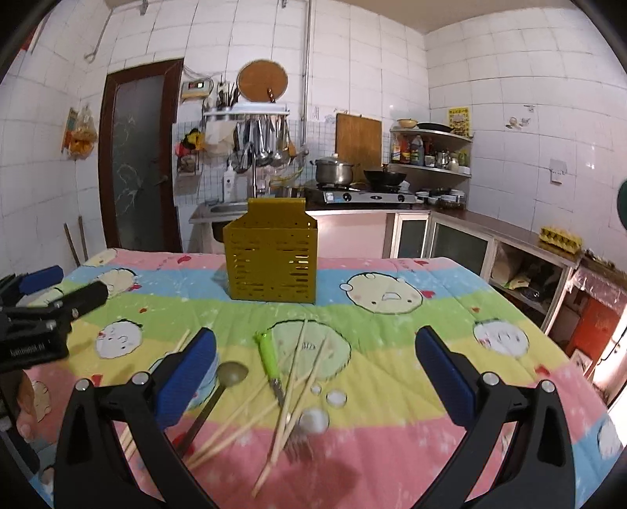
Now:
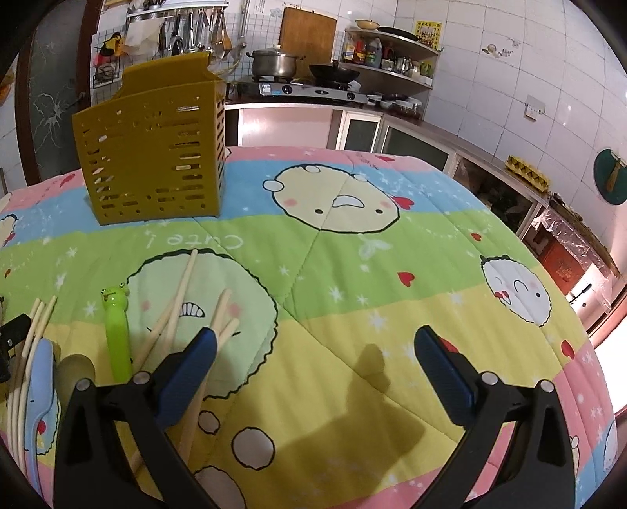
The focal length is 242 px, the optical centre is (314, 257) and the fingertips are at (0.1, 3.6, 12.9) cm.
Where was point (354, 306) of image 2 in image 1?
[389, 346]
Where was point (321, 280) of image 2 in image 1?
[373, 335]
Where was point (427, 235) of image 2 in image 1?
[438, 312]
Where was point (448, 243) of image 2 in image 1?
[452, 315]
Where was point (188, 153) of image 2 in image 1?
[300, 267]
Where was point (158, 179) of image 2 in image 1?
[279, 278]
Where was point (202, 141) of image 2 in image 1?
[309, 261]
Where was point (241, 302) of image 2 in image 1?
[333, 343]
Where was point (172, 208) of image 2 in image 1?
[287, 296]
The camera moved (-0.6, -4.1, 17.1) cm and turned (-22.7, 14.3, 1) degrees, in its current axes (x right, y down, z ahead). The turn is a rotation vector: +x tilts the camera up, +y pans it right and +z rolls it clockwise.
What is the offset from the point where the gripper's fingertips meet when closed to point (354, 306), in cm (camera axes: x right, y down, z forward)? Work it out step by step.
Match in image 1: (389, 346)
Lens distortion: too large to triangulate
Estimated depth ≈ 15.8 cm
Right of the camera = (x - centre x) * depth / focal length = (354 - 314) * 15.8 / 242 = 2.6 cm
Down from the camera = (y - centre y) * depth / focal length = (306 - 257) * 15.8 / 242 = 3.2 cm
From the fingertips = (right, down, depth) - fingertips = (2.6, 3.2, 15.8) - (0.1, 3.6, 12.9) = (2.5, -0.4, 2.9) cm
Between the fingers? no
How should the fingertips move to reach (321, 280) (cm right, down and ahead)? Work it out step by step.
Match in image 1: (373, 335)
Lens distortion: too large to triangulate
Estimated depth ≈ 17.3 cm
Right of the camera = (x - centre x) * depth / focal length = (321 - 314) * 17.3 / 242 = 0.5 cm
Down from the camera = (y - centre y) * depth / focal length = (280 - 257) * 17.3 / 242 = 1.6 cm
From the fingertips = (right, down, depth) - fingertips = (0.5, 1.6, 17.3) - (0.1, 3.6, 12.9) = (0.4, -2.0, 4.4) cm
Between the fingers? no
